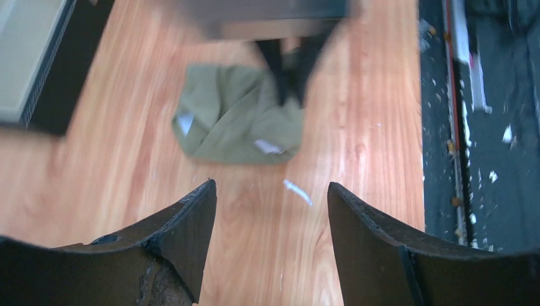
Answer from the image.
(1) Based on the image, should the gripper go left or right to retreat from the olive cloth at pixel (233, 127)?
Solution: Right.
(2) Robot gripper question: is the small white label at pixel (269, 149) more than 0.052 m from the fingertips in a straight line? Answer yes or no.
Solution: Yes.
